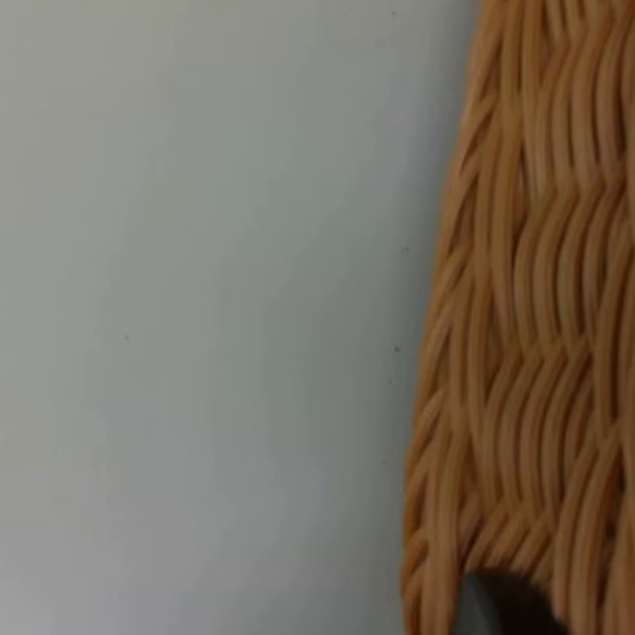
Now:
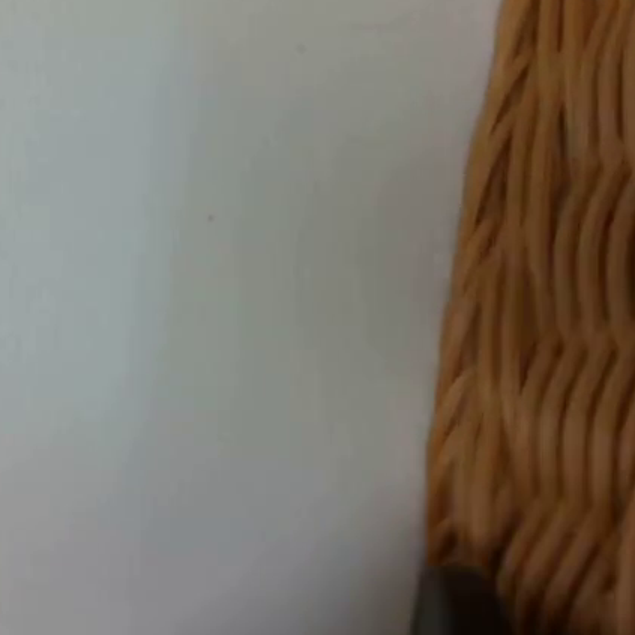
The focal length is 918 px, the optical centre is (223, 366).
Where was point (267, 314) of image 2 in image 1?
[137, 406]
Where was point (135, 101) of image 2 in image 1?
[51, 276]
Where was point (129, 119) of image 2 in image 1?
[47, 287]
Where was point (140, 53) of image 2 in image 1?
[54, 249]
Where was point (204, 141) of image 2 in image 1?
[95, 300]
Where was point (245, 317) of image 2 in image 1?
[121, 408]
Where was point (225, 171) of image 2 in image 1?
[108, 317]
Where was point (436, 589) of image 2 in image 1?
on the gripper
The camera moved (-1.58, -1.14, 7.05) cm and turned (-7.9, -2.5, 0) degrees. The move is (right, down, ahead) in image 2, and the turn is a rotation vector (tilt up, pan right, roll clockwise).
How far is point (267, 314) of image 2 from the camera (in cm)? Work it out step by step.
In image 1: (137, 406)
Lens distortion: small
Without the rotation = (137, 406) rotated by (7.9, 2.5, 0) degrees = (177, 279)
Disparity in x = 177 - 267 = -90 px
Pixels from centre = 177 - 223 = -46 px
Depth = (focal length * move right - pixels from centre * move ahead) / disparity = (918 * (-1.58) - (-46) * 7.05) / (-90) = (-1450.44 - (-324.3)) / (-90) = -1126.14 / (-90) = 12.5 cm
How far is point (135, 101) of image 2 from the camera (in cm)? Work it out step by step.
In image 1: (51, 276)
Lens distortion: small
Without the rotation = (51, 276) rotated by (7.9, 2.5, 0) degrees = (89, 147)
Disparity in x = 89 - 135 = -46 px
Pixels from centre = 89 - 223 = -134 px
Depth = (focal length * move right - pixels from centre * move ahead) / disparity = (918 * (-1.58) - (-134) * 7.05) / (-46) = (-1450.44 - (-944.7)) / (-46) = -505.74 / (-46) = 11.0 cm
